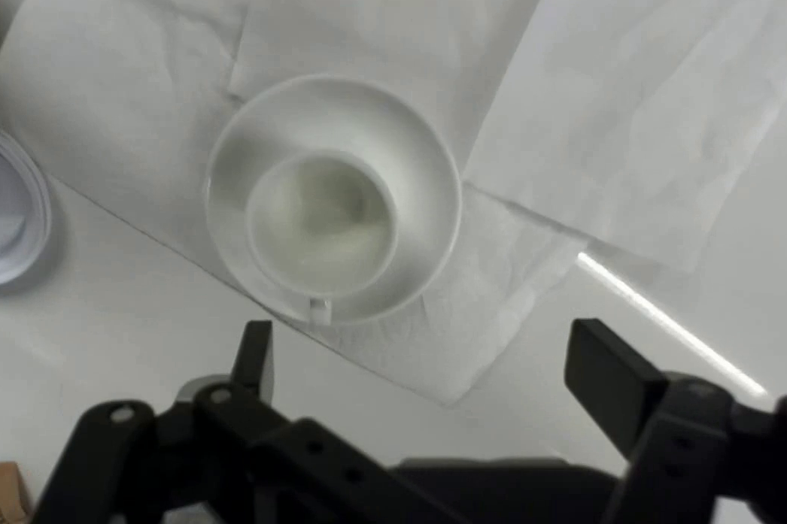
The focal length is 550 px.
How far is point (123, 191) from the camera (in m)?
0.29
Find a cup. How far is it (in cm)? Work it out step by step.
Location: (320, 210)
Edges: (270, 169), (374, 280)
Size in the image = sqrt((374 - 270)^2 + (280 - 169)^2) = 152 px
Real size ≈ 7.5 cm
Distance from the camera = focal length * real size / size in the image = 550 * 7.5 / 152 = 27.1 cm
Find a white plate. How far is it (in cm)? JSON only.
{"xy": [320, 112], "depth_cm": 25.2}
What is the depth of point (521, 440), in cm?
31.3
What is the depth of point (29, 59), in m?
0.27
